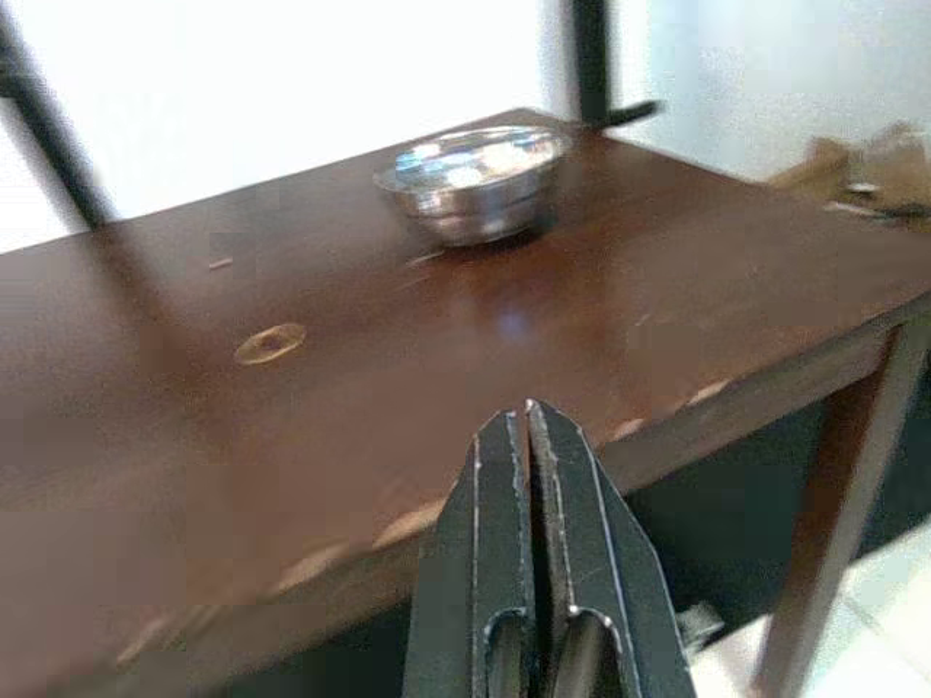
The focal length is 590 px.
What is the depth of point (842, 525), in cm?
51.2
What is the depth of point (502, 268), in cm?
46.9
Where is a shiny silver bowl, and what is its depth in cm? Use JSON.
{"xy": [473, 188], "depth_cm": 44.3}
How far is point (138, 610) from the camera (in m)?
0.267
